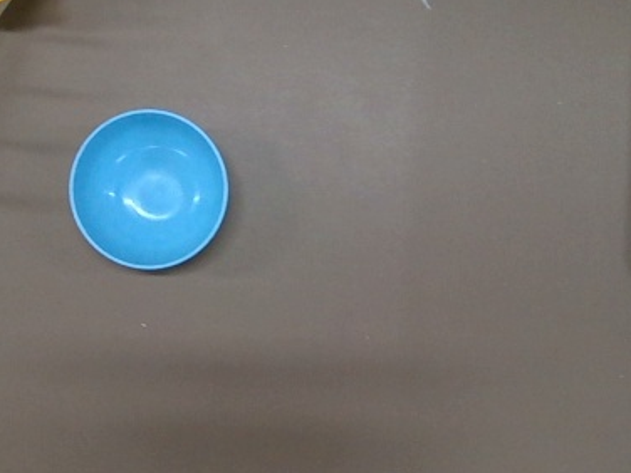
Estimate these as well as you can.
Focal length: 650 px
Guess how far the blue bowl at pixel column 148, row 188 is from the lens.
Approx. 0.575 meters
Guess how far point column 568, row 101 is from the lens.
Approx. 0.616 meters
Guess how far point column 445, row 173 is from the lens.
Approx. 0.609 meters
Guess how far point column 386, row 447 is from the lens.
Approx. 0.612 meters
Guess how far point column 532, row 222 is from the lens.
Approx. 0.617 meters
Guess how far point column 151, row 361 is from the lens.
Approx. 0.594 meters
